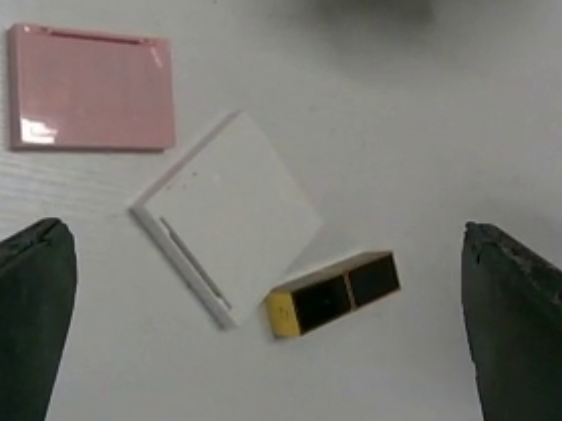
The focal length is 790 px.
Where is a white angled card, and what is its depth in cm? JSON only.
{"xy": [230, 214], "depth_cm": 37.9}
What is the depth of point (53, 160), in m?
0.338
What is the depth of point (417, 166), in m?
0.482
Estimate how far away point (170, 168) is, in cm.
37.4
